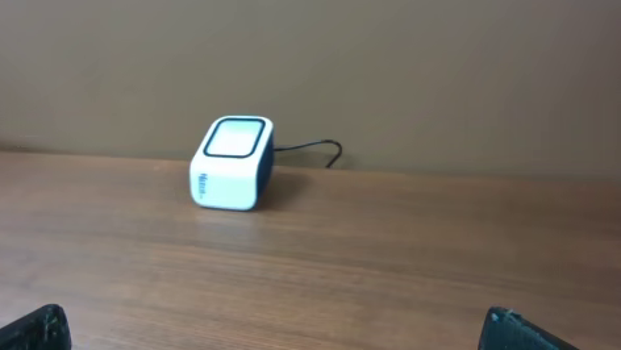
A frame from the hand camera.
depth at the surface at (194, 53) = 623 mm
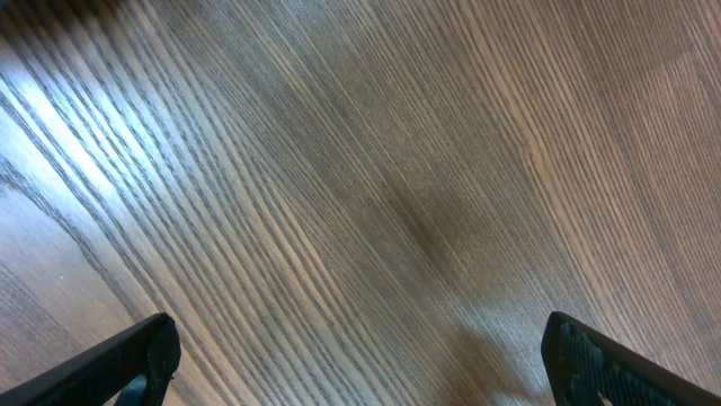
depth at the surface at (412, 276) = 209 mm
